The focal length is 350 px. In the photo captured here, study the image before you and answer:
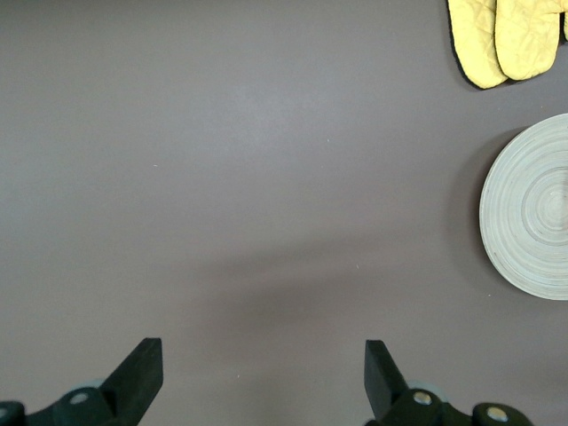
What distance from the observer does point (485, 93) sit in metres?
0.542

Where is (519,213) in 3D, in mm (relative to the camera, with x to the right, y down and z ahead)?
(378, -6, 553)

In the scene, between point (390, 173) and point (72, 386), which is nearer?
point (390, 173)

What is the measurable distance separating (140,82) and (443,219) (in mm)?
532

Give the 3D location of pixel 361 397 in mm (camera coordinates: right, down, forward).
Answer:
(133, 319, 605)

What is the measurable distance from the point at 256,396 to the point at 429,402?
0.572 metres

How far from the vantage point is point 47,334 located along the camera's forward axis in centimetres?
58.1

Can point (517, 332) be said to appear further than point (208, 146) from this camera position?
Yes

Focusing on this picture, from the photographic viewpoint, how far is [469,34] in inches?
20.51

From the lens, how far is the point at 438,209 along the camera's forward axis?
0.565 meters

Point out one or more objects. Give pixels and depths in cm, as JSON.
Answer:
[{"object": "plate", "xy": [532, 208], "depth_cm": 55.4}]

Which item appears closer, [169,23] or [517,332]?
[169,23]

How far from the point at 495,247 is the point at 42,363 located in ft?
2.589

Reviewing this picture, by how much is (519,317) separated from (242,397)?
19.78 inches

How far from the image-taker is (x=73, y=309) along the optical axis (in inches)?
22.70

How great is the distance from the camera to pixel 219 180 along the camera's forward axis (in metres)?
0.552

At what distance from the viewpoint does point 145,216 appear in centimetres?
55.8

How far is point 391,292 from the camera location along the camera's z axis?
0.581 metres
